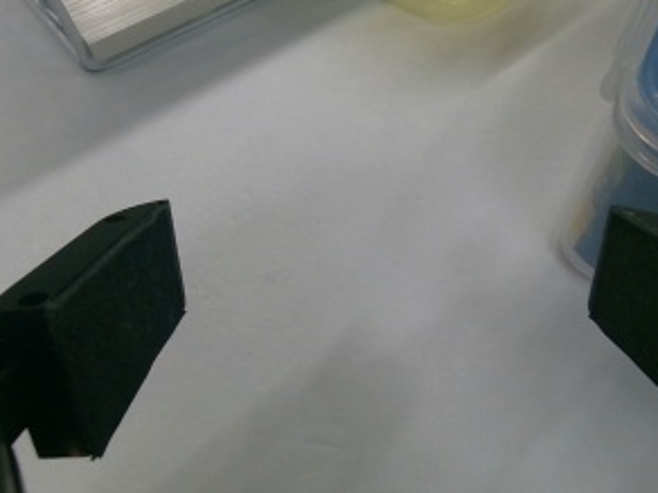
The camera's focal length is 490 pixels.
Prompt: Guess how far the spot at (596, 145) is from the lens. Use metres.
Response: Roughly 0.180 metres.

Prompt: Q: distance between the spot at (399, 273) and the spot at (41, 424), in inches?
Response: Looks like 4.2 inches.

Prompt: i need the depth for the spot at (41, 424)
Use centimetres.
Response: Estimated at 7.0 centimetres.

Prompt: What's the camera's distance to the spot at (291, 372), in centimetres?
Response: 14.1 centimetres or so.

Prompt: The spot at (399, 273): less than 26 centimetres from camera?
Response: Yes.

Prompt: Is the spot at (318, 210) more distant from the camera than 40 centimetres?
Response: No.

